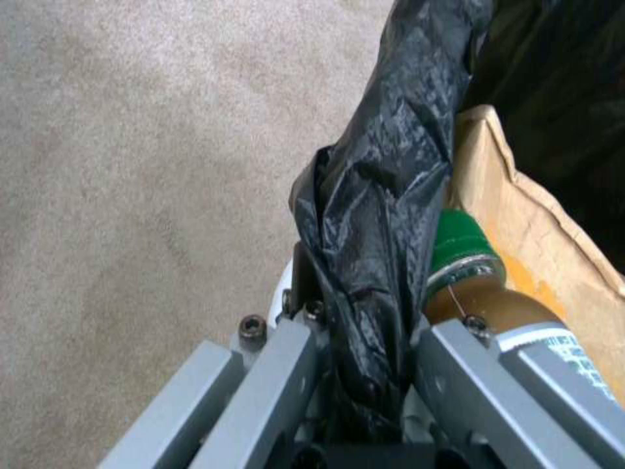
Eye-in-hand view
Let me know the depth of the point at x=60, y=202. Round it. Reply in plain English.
17 inches or so.
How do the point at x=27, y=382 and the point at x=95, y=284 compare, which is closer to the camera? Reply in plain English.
That would be the point at x=27, y=382.
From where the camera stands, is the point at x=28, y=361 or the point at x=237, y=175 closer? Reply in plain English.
It's the point at x=28, y=361.
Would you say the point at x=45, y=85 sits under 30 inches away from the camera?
Yes.
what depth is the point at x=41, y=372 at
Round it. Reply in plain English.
Looks like 14 inches.
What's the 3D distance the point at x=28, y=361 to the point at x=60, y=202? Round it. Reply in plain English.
Around 6 inches.
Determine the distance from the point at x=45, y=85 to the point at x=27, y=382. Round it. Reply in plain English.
That's roughly 13 inches.
